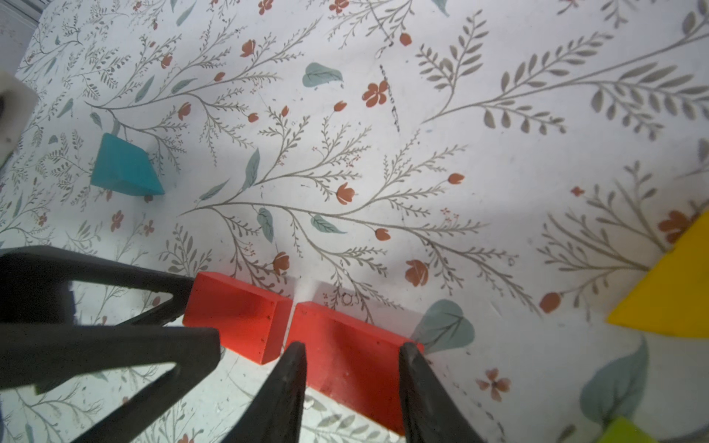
[request] How far is the teal triangle at (123, 169) from where the picture was taken? Give it in inches. Roughly is fine. Just the number.
[reply] 7
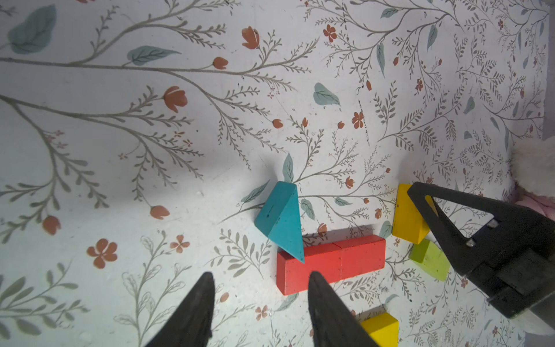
[request] How far is the spot at (160, 213) from where the picture was taken? Give it in inches. Roughly is fine. Just the number.
[reply] 5
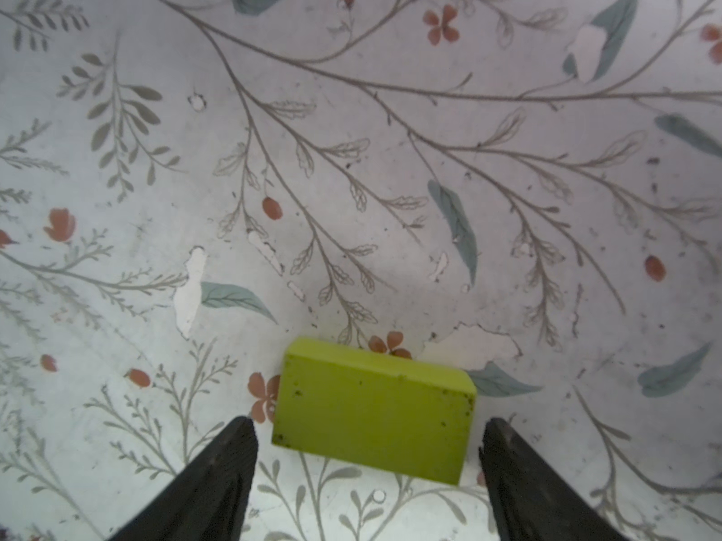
[request] How far is the loose lime block at (376, 411) from where the picture was taken? Give it in inches. Roughly is fine. Just the number.
[reply] 4
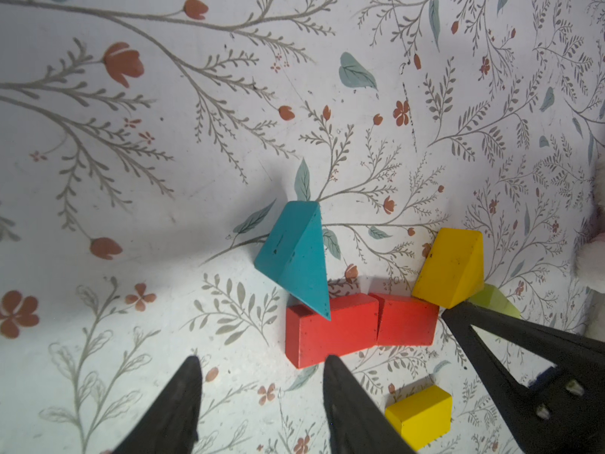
[request] How far is the teal triangle at (290, 251) from where the picture was taken? Give it in inches. Roughly is fine. Just the number.
[reply] 5
